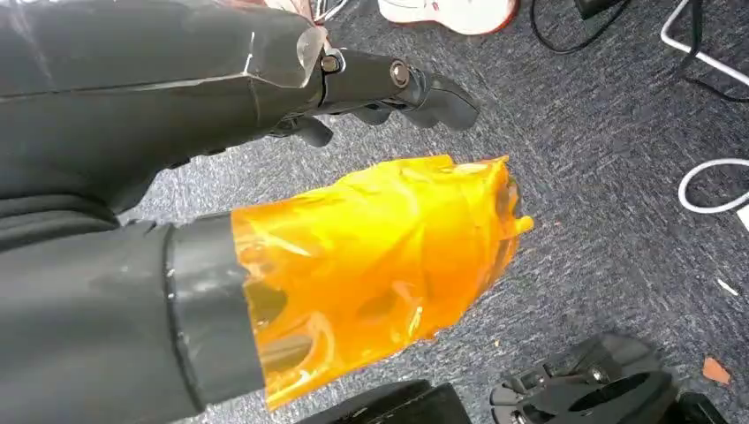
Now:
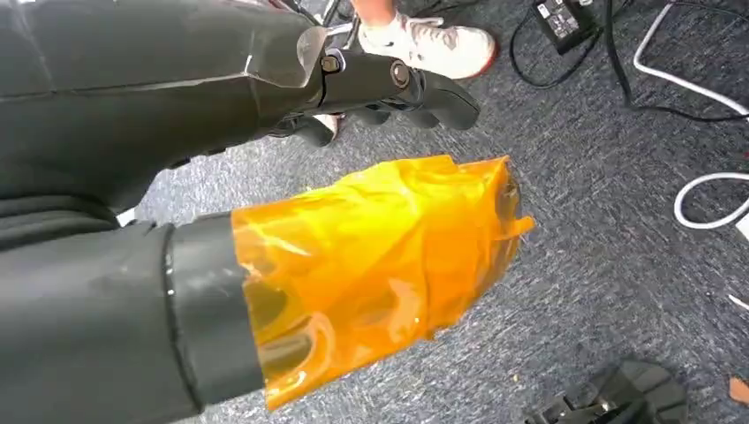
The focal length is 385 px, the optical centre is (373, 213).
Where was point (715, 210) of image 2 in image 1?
[719, 196]
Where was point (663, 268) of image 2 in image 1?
[658, 249]
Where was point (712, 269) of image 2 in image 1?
[706, 254]
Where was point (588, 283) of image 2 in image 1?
[581, 258]
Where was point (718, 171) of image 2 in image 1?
[728, 157]
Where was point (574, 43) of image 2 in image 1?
[600, 8]
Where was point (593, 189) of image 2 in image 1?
[598, 164]
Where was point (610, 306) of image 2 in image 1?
[600, 281]
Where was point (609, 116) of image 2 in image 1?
[626, 90]
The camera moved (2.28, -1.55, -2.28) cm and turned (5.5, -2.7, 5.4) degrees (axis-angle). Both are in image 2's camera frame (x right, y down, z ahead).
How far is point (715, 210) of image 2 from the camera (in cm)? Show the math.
In image 1: (719, 196)
Lens distortion: small
Without the rotation = (719, 196) rotated by (-5.5, 2.7, -5.4) degrees = (750, 198)
Parallax in x = 750 - 715 = 35 px
Pixels from centre = 750 - 373 = 377 px
Depth = (focal length * move right - pixels from centre * move ahead) / parallax = (385 * 2.28 - 377 * (-2.28)) / 35 = (877.8 - (-859.56)) / 35 = 1737.36 / 35 = 49.6 cm
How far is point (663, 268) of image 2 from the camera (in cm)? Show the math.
In image 1: (658, 249)
Lens distortion: small
Without the rotation = (658, 249) rotated by (-5.5, 2.7, -5.4) degrees = (694, 259)
Parallax in x = 694 - 663 = 31 px
Pixels from centre = 694 - 373 = 321 px
Depth = (focal length * move right - pixels from centre * move ahead) / parallax = (385 * 2.28 - 321 * (-2.28)) / 31 = (877.8 - (-731.88)) / 31 = 1609.68 / 31 = 51.9 cm
